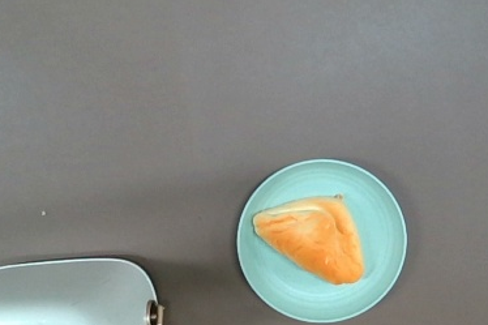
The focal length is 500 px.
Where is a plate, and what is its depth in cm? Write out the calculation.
Position in the image: (290, 290)
Edges: (238, 240), (406, 240)
Size in the image = 406 - 238 = 168 px
True size ≈ 20.1 cm
Depth = focal length * true size / size in the image = 500 * 20.1 / 168 = 59.8 cm
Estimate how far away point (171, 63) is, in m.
0.59
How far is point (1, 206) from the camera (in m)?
0.62
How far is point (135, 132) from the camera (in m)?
0.60
